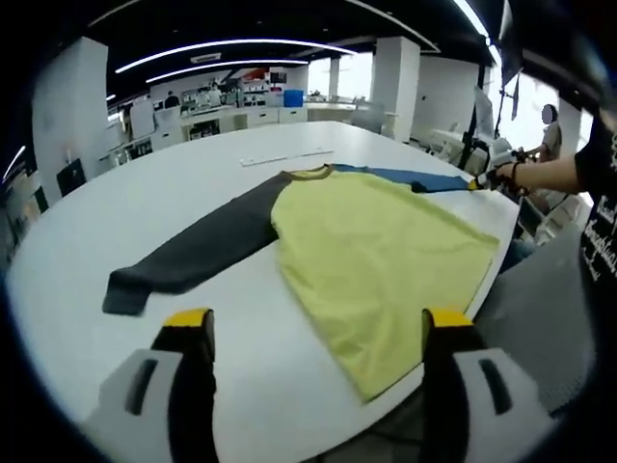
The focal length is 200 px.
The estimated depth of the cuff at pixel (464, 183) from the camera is 0.518 meters.
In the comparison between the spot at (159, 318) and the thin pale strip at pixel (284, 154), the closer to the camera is the spot at (159, 318).
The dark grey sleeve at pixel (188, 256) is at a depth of 0.245 meters.
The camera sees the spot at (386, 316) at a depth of 0.194 meters.
